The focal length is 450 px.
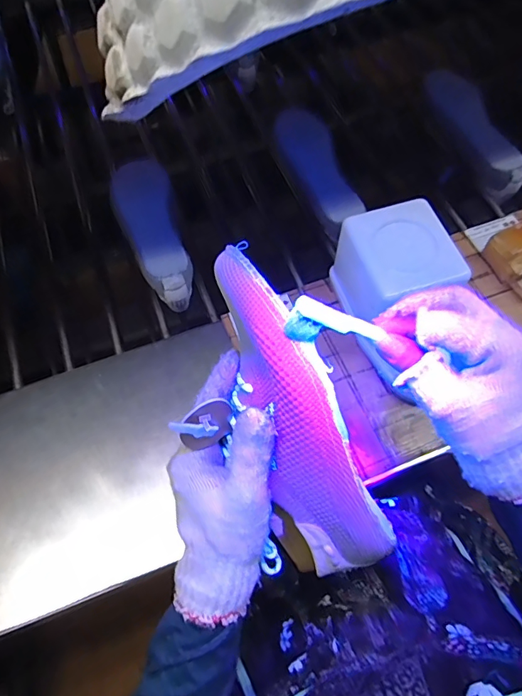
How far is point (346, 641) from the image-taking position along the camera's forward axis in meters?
0.372

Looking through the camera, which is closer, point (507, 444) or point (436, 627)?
point (507, 444)

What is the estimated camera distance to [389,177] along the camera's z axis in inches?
30.53

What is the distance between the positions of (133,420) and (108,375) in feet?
0.213

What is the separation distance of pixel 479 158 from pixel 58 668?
137.6cm

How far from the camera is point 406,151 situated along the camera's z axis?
2.446 feet

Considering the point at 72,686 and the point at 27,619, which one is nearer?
the point at 27,619

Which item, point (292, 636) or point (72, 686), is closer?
point (292, 636)

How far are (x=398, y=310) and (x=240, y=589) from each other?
211 millimetres

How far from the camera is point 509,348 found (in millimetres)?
265

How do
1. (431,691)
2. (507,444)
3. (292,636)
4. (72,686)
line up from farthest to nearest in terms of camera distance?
1. (72,686)
2. (292,636)
3. (507,444)
4. (431,691)

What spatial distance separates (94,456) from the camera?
0.475m

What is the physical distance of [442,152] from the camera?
73.7 cm

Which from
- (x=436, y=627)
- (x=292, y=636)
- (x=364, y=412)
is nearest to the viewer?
(x=436, y=627)

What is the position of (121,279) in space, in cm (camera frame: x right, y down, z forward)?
(-28.7, -14.0, 92.9)

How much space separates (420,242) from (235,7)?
1.360ft

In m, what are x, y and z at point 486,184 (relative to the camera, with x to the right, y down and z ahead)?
(0.346, -0.251, 0.693)

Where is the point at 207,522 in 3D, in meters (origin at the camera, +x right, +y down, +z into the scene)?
(-0.034, 0.111, 0.287)

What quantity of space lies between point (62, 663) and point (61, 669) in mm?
11

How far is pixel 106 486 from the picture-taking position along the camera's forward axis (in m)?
0.461

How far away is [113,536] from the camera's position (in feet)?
1.443

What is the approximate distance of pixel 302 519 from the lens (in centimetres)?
31.2

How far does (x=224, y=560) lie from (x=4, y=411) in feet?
1.167
